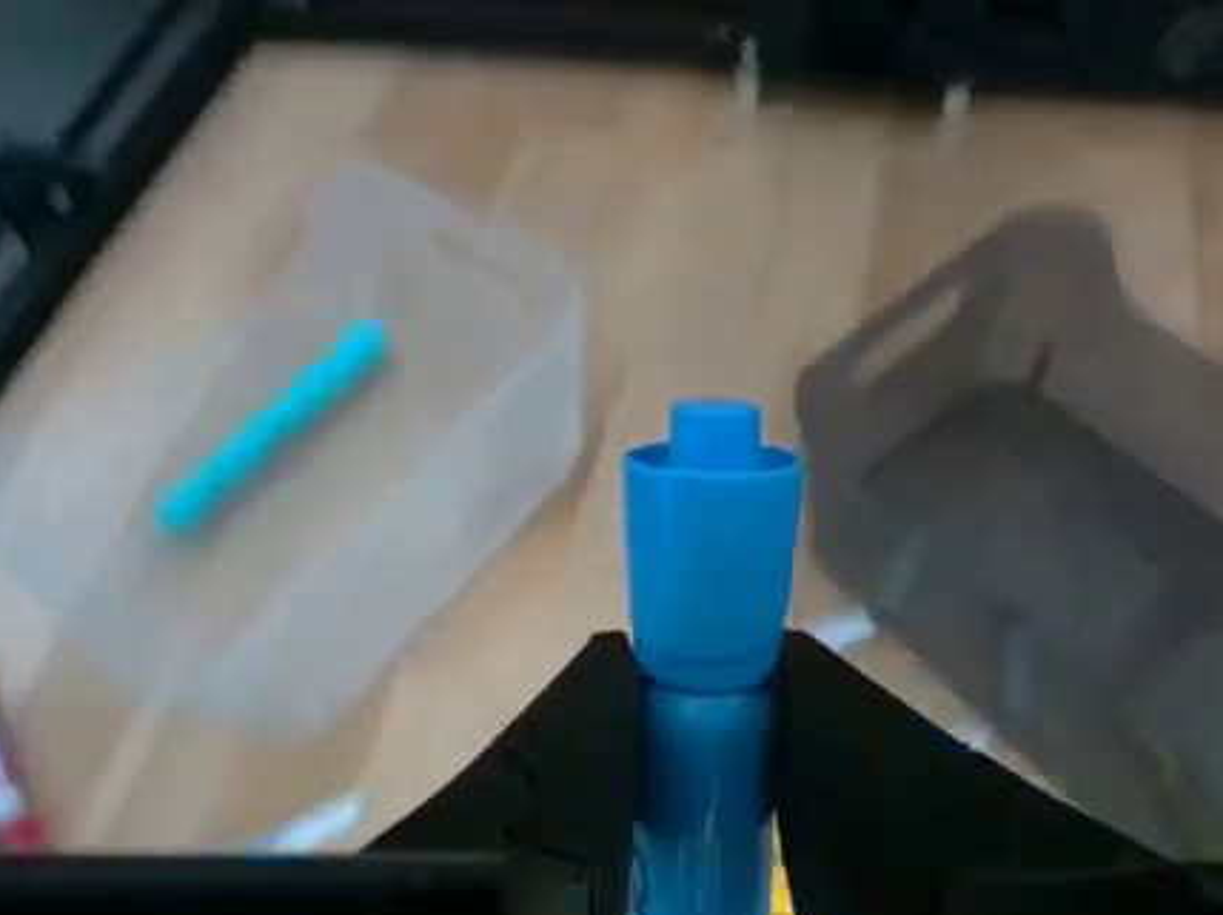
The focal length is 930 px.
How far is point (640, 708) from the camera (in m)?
0.094
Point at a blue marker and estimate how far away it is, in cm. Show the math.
Location: (340, 371)
Edge pixels: (167, 528), (383, 329)
Size in pixels = √((383 - 167)² + (528 - 329)²) = 294 px
True size ≈ 12.1 cm
Depth = focal length × true size / size in pixels = 930 × 12.1 / 294 = 38.3 cm
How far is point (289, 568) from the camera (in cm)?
36.5
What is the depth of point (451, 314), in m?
0.402
